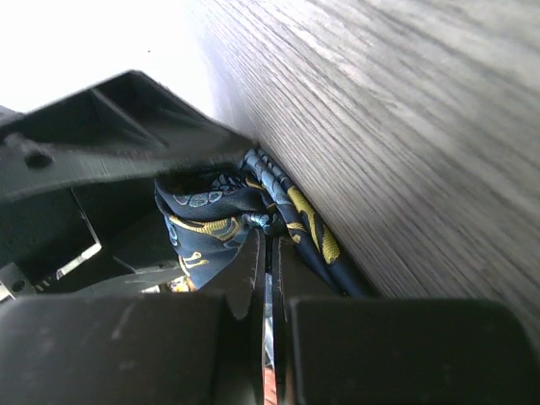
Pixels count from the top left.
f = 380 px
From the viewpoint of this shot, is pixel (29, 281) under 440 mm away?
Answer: yes
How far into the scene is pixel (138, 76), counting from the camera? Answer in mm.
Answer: roughly 177 mm
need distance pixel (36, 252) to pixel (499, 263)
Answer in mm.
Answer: roughly 194 mm
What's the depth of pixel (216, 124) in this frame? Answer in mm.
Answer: roughly 157 mm
